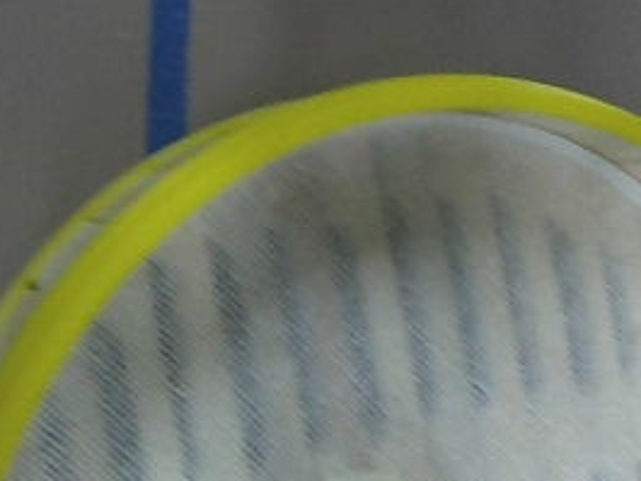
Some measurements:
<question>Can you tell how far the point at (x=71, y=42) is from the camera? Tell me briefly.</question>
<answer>Maybe 0.252 meters.</answer>
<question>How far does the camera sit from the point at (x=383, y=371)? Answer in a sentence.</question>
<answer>Its depth is about 0.260 meters.</answer>
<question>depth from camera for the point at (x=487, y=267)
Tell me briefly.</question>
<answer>Approximately 0.266 meters.</answer>
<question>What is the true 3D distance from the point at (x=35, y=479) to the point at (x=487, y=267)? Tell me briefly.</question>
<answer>Roughly 0.112 meters in a straight line.</answer>
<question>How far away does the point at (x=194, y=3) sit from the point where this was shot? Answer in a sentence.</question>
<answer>It's about 0.262 meters away.</answer>
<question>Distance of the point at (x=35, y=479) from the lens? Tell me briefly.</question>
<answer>Estimated at 0.231 meters.</answer>
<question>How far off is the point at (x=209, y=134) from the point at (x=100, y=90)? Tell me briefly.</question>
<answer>Estimated: 0.027 meters.</answer>
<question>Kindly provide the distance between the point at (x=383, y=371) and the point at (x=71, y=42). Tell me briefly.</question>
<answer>Close to 0.104 meters.</answer>
